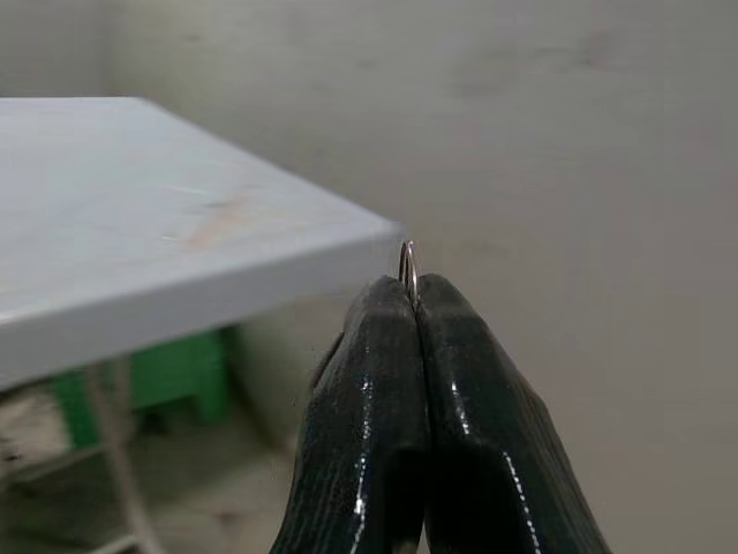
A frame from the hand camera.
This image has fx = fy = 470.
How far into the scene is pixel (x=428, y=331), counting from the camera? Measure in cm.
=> 7.3 cm.
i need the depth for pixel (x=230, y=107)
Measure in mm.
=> 895 mm.
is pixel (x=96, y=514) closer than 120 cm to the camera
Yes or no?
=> Yes.
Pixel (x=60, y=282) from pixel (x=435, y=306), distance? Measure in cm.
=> 28.8 cm.
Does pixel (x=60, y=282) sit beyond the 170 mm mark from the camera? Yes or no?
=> Yes.
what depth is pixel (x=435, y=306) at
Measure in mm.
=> 79 mm.
